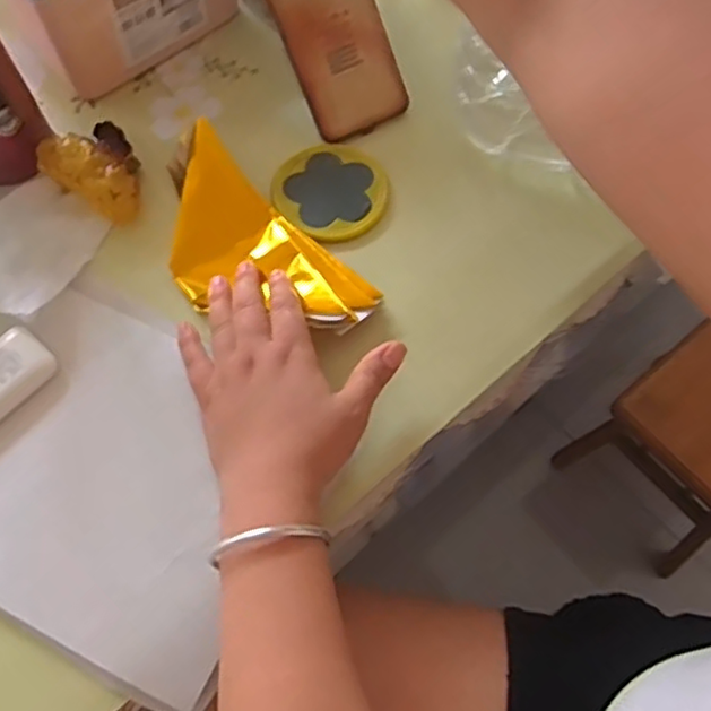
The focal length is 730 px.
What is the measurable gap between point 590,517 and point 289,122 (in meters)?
0.705

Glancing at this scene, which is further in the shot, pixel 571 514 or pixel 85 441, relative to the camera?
pixel 571 514

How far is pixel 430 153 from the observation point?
0.550 metres

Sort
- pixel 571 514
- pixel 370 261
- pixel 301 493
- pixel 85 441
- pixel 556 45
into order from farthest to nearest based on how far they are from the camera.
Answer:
pixel 571 514 > pixel 370 261 > pixel 85 441 > pixel 301 493 > pixel 556 45

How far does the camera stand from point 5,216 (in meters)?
0.514

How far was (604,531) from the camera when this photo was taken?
1.010 m

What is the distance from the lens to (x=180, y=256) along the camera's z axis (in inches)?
20.13

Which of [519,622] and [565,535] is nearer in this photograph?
[519,622]

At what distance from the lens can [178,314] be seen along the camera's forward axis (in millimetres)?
496

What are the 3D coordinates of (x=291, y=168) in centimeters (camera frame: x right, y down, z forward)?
(-4.9, -14.0, 54.5)

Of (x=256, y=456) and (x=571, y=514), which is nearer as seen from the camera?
(x=256, y=456)

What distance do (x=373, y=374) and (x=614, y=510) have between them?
2.172 feet

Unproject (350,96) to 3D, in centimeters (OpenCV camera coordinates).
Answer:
(-0.4, -19.8, 55.4)

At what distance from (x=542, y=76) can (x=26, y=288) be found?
1.188 feet

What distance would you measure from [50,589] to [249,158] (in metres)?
0.330

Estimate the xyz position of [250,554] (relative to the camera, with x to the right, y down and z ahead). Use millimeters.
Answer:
(-53, 100, 367)

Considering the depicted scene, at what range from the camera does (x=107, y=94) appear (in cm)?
58.4

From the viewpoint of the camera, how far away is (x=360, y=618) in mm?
458

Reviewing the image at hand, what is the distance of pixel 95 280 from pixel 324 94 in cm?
22.0

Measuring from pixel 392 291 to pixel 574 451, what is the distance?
1.642 feet

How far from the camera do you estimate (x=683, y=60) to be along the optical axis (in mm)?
240

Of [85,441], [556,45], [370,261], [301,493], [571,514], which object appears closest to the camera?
[556,45]

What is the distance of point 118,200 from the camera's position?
515mm
